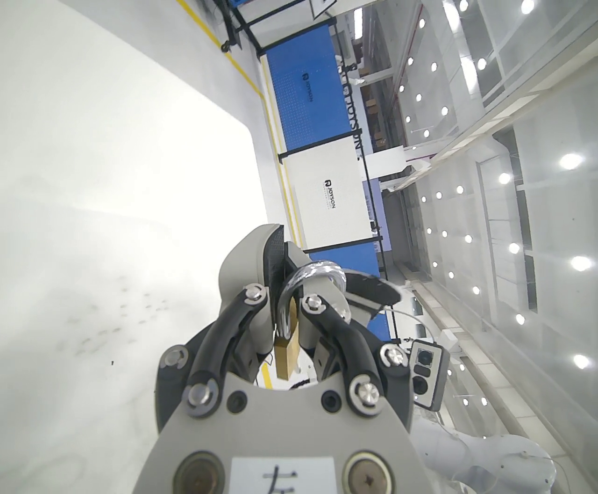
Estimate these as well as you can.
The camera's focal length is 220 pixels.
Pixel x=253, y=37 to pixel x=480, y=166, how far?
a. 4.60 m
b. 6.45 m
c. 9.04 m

b

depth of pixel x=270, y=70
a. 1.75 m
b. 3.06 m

b

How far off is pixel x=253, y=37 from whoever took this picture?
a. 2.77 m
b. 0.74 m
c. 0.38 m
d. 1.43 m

a

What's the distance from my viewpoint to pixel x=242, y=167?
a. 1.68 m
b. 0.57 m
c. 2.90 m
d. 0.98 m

b

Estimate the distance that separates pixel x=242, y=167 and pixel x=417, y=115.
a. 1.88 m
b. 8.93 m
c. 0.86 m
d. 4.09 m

b

